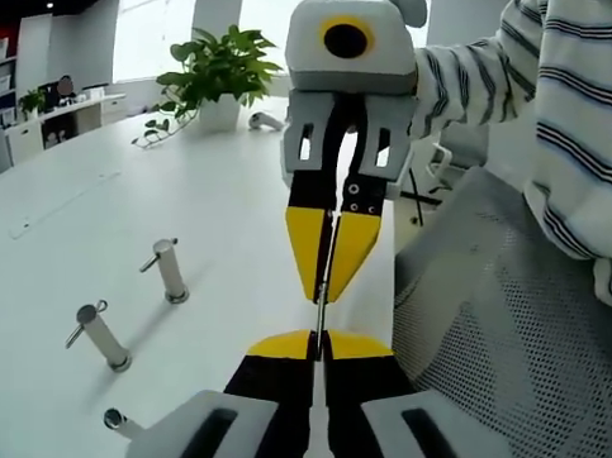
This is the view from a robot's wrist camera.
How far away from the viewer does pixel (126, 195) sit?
16.0 inches
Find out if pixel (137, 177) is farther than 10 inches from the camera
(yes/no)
yes
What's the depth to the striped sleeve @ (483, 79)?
8.5 inches
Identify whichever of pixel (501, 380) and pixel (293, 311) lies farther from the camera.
pixel (293, 311)
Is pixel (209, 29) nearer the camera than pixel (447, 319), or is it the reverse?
pixel (447, 319)
